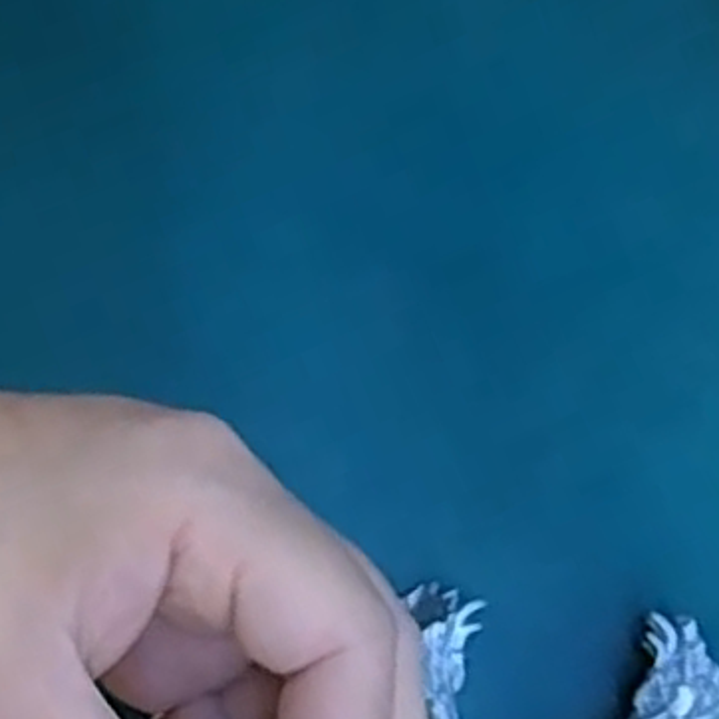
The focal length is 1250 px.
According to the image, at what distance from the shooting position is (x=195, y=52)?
32.3 cm

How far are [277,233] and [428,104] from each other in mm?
52

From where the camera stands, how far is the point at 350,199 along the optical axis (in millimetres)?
318

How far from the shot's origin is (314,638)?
0.19 metres

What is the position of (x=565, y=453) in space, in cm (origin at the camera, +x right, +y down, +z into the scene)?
(4.9, 2.3, 30.7)

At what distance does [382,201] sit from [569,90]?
5.7 cm

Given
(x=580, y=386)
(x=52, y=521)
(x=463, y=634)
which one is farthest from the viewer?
(x=580, y=386)

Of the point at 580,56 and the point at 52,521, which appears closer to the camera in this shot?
the point at 52,521

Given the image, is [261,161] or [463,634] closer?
[463,634]

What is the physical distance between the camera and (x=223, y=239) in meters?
0.31

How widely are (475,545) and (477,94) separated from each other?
0.378 feet

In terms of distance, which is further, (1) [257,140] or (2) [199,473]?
(1) [257,140]

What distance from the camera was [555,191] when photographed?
1.060 feet

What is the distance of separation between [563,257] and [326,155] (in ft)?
0.21

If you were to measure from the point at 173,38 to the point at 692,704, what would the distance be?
204 mm

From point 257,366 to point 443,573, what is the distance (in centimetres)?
6.6

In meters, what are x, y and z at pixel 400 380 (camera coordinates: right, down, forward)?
(0.009, 0.005, 0.304)

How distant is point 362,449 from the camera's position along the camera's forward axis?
0.30m

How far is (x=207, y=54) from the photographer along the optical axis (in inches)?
12.71

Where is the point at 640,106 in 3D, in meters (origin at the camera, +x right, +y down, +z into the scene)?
(0.071, -0.065, 0.331)

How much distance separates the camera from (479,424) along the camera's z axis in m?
0.30

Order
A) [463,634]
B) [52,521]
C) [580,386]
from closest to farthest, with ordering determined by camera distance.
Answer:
[52,521] → [463,634] → [580,386]

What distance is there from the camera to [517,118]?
32.6 cm
